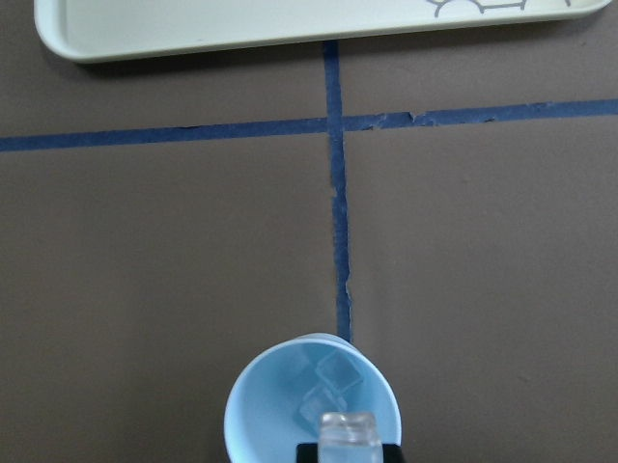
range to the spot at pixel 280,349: 0.202 metres
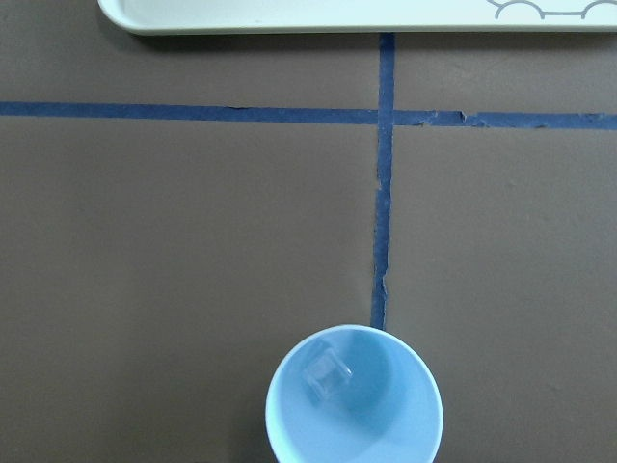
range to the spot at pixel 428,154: 0.283 metres
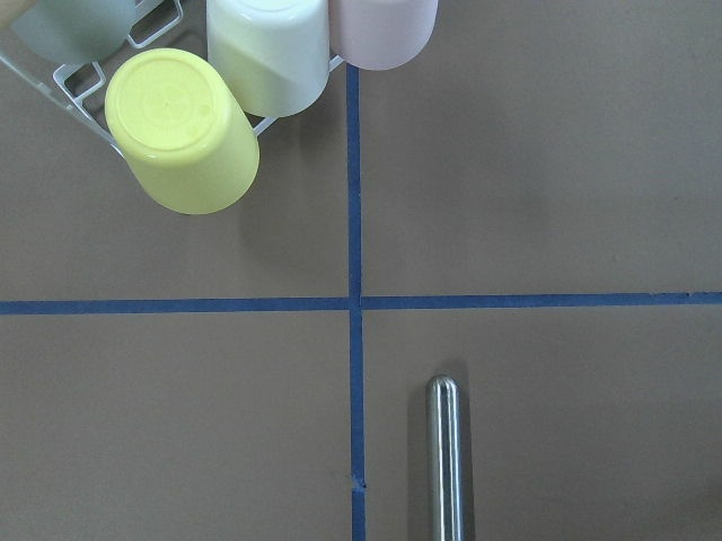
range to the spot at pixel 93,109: 0.397 metres
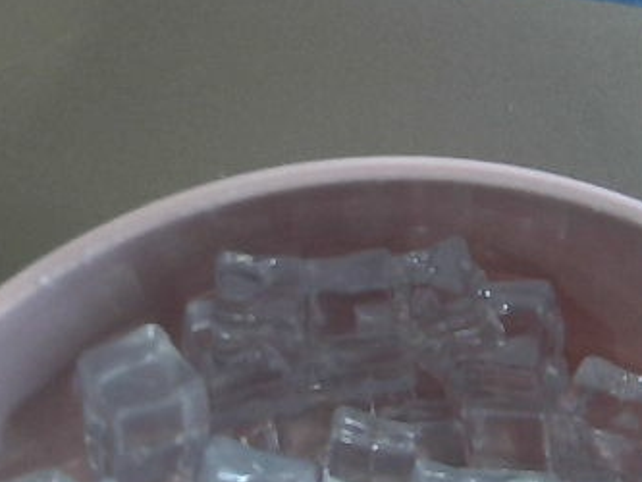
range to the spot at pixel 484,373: 0.192 metres
